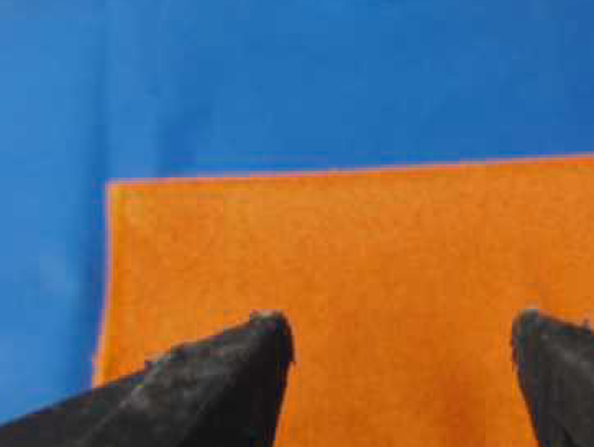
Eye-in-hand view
Question: What's the z-distance of the surface at (543, 55) from the camera?
Answer: 43.4 centimetres

Question: From this vantage point, how far off is the surface at (76, 74)?
Answer: 44.6 centimetres

Question: In this picture, how far from the camera is the surface at (181, 439)?
Answer: 10.6 centimetres

Question: how far the surface at (471, 66) from the surface at (543, 55)
Answer: 3.0 centimetres

Question: Camera-to-surface at (33, 79) range?
Answer: 44.6 centimetres

Question: Determine the distance from the surface at (396, 410) to the surface at (181, 439).
Answer: 24.7 centimetres

Question: Assess if the surface at (471, 66) is at a larger distance from the camera than the surface at (396, 410). Answer yes or no.
Answer: yes

